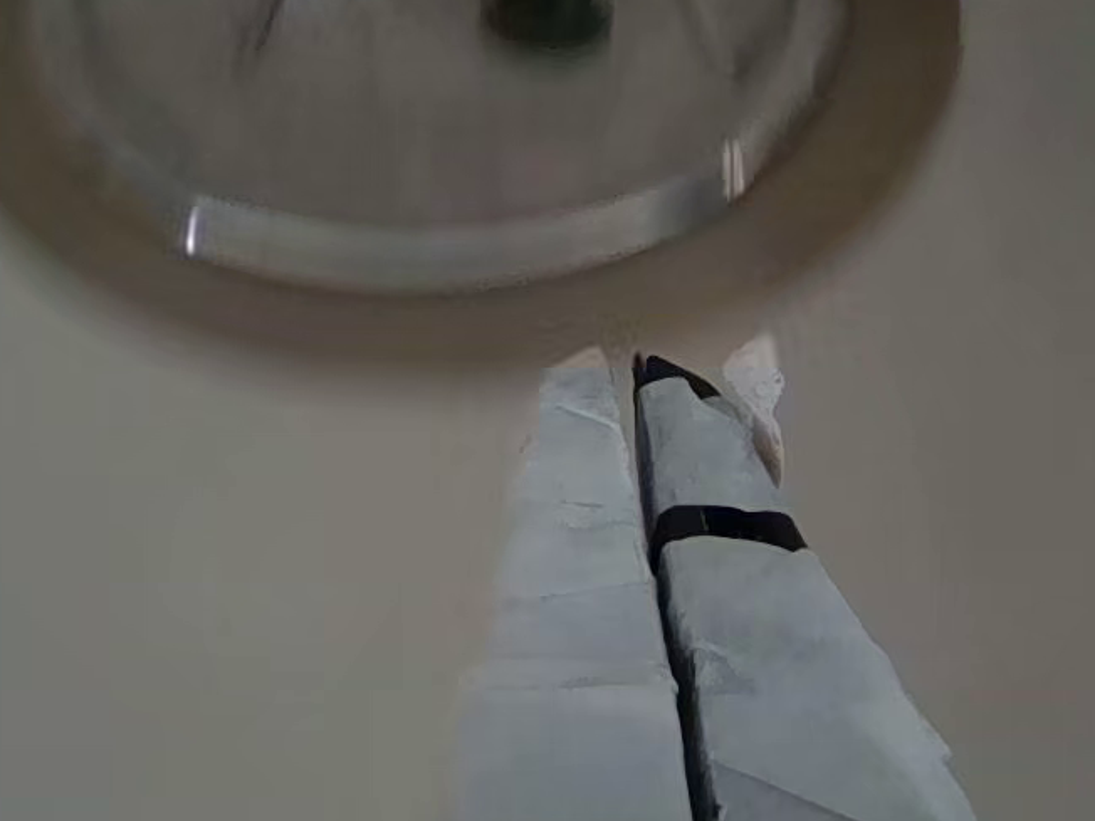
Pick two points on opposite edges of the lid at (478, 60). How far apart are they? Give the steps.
Actual span ≈ 22.9 cm
Opposite edges: (39, 60), (828, 60)
Span in the image = 828 - 39 = 789 px
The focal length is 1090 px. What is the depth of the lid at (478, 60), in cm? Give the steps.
Depth = focal length * actual span / span in the image = 1090 * 22.9 / 789 = 31.6 cm
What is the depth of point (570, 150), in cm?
29.9
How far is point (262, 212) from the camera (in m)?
0.286
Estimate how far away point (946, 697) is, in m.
0.223
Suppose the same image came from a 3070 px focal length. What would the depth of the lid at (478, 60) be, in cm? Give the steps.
Depth = focal length * actual span / span in the image = 3070 * 22.9 / 789 = 89.1 cm
